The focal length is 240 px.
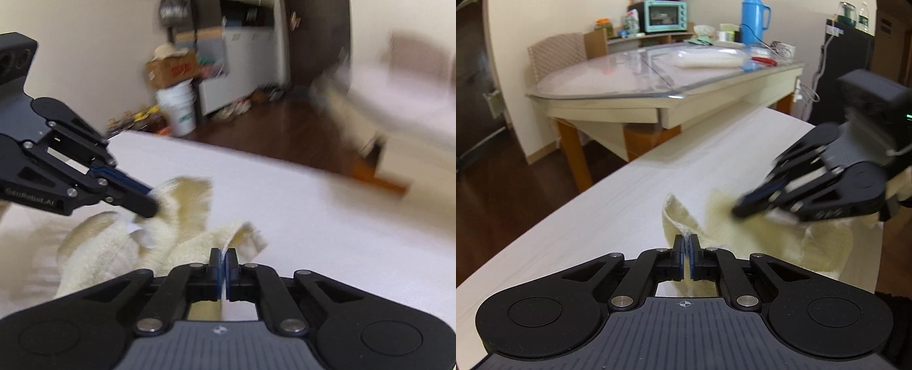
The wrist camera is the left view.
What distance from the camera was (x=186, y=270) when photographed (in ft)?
0.304

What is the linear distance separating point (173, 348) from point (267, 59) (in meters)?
3.150

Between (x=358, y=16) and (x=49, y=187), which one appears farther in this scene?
(x=358, y=16)

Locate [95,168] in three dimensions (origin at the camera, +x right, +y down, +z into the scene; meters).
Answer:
(-0.092, -0.012, 0.152)

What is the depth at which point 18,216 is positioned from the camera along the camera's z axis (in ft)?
0.850

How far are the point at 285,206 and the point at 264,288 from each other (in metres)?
0.173

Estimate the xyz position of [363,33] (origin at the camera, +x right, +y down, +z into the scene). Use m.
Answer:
(0.877, -0.996, 1.172)

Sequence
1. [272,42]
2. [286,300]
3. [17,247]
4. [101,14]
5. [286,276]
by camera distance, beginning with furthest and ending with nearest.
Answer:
[272,42], [101,14], [17,247], [286,276], [286,300]

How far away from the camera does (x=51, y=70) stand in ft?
3.936

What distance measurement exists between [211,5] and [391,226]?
245.8cm

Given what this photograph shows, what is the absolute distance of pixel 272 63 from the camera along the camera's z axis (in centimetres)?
284.2

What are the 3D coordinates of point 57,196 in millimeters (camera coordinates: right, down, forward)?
(-96, 5, 114)

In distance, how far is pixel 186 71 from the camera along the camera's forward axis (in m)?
1.876

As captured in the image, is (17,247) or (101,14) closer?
(17,247)

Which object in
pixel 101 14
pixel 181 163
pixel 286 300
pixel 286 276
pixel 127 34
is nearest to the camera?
pixel 286 300

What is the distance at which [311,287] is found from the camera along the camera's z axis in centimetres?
7.7

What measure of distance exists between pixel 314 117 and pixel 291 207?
7.677 feet

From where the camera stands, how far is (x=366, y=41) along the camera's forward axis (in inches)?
46.72

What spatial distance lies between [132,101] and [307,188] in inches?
76.15

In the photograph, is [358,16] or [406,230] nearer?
[406,230]

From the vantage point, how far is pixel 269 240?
0.683 feet

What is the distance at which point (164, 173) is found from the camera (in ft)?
1.041

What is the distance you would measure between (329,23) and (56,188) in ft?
10.960
